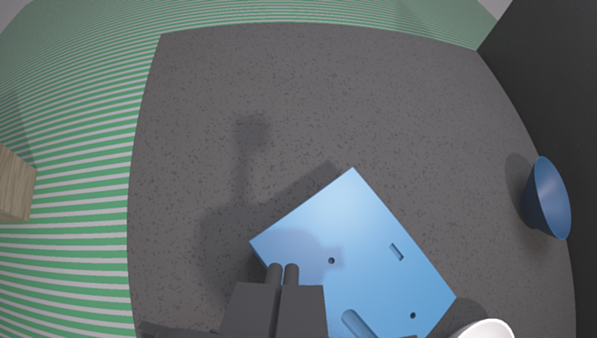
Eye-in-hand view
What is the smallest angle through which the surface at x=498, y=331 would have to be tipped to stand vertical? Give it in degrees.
21
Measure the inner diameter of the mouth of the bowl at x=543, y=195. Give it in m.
0.133
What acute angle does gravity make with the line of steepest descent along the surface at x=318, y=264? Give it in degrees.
90
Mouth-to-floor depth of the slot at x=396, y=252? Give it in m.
0.004
